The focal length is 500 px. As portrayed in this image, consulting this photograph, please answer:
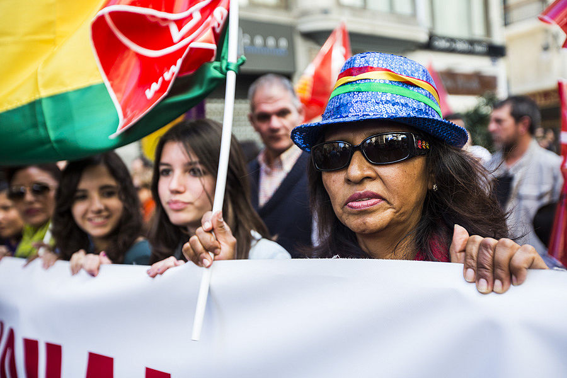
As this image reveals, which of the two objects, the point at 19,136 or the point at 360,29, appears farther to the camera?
the point at 360,29

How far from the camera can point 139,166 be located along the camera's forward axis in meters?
7.12

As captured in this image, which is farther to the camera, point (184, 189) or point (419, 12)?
point (419, 12)

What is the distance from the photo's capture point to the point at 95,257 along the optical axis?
205 centimetres

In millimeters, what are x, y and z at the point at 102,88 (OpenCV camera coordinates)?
(-754, -419, 2104)

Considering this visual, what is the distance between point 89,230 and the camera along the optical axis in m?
2.70

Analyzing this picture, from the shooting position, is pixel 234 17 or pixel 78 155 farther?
pixel 78 155

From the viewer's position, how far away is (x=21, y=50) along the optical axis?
2.27m

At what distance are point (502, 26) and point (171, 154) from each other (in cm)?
1815

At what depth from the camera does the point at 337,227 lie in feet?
5.82

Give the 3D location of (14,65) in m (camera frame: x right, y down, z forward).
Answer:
(-1.21, -0.56, 2.27)

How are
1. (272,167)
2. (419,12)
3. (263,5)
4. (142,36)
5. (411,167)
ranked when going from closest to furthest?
1. (411,167)
2. (142,36)
3. (272,167)
4. (263,5)
5. (419,12)

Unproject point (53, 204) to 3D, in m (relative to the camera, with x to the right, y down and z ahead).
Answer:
(-1.47, 0.10, 3.23)

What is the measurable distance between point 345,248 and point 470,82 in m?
15.3

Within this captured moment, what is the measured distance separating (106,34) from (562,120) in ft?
8.49

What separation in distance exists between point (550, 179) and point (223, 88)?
5986 millimetres

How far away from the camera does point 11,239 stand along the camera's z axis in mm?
4074

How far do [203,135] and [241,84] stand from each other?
951cm

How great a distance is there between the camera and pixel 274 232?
10.0 feet

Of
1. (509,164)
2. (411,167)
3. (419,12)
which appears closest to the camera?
(411,167)

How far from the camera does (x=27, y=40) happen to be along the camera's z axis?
2264mm

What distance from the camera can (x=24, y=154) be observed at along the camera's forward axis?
88.7 inches

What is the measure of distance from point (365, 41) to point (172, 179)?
446 inches
